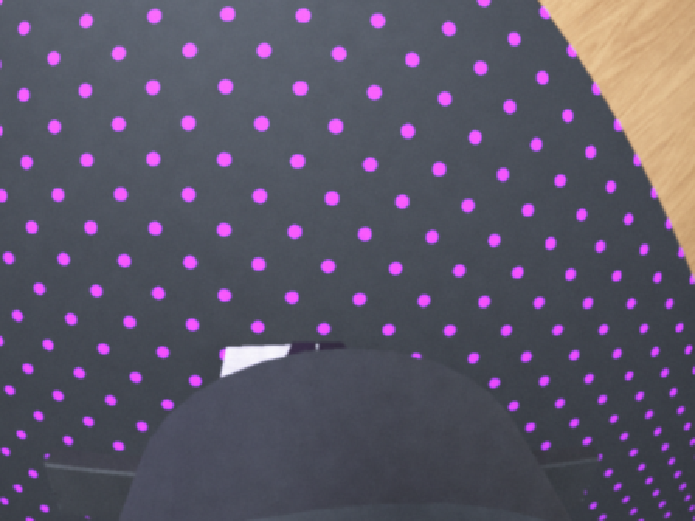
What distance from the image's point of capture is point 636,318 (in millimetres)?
217

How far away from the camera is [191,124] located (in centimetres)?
16.9

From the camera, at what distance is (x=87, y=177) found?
0.169m

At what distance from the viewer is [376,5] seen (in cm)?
16.3

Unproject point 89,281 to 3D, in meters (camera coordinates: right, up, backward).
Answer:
(-0.100, -0.008, -0.181)

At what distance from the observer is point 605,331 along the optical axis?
0.216m

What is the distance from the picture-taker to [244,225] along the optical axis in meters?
0.182

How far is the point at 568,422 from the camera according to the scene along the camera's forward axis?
0.231 meters

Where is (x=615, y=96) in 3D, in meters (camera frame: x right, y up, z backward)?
(0.495, 0.298, -0.826)

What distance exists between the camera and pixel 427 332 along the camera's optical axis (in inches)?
8.06

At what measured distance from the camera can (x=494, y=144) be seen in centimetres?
18.4

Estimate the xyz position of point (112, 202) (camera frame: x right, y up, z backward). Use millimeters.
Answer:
(-85, 22, -173)
